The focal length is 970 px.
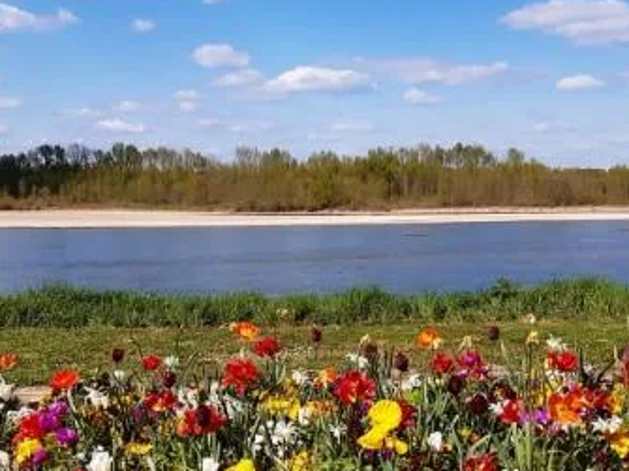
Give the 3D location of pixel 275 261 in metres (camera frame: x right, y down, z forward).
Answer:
(-1.30, 0.87, 31.93)

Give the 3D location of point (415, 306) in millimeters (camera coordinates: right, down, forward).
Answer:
(1070, 755, 10224)

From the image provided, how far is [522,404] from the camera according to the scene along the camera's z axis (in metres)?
3.67

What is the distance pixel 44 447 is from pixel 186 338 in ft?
17.1

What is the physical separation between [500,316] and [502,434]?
6335mm

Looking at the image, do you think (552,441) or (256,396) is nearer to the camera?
(552,441)

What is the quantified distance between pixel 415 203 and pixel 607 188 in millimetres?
15625

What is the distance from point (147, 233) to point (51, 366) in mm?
47288

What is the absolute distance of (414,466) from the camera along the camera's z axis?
11.3ft

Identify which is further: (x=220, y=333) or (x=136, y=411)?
(x=220, y=333)

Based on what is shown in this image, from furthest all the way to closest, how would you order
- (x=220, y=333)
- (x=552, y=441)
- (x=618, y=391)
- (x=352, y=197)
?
(x=352, y=197)
(x=220, y=333)
(x=618, y=391)
(x=552, y=441)

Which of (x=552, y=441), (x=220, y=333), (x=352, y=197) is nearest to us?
(x=552, y=441)

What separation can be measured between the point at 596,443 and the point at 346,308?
6562mm

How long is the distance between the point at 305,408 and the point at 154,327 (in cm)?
588

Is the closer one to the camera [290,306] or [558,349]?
[558,349]

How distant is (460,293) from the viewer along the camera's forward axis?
1114cm

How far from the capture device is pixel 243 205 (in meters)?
77.1

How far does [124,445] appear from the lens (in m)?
3.82

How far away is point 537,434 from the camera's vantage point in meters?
3.62

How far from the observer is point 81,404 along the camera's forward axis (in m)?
4.38

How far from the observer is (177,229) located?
57240 mm

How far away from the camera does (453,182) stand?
79561 millimetres

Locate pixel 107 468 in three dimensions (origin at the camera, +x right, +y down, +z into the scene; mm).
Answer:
(-661, 745, 3065)
